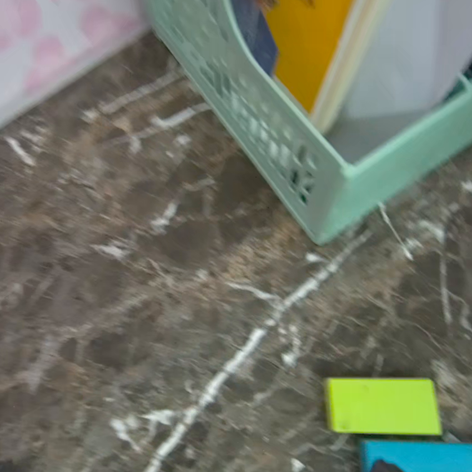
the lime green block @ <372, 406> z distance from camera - 23 cm
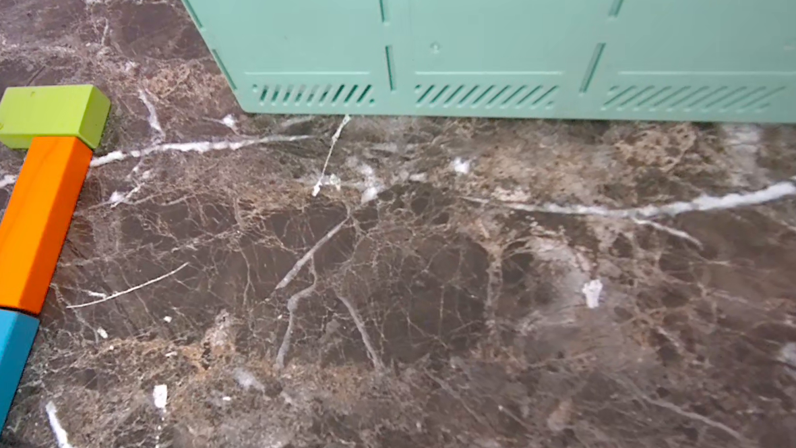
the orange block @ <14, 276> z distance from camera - 22 cm
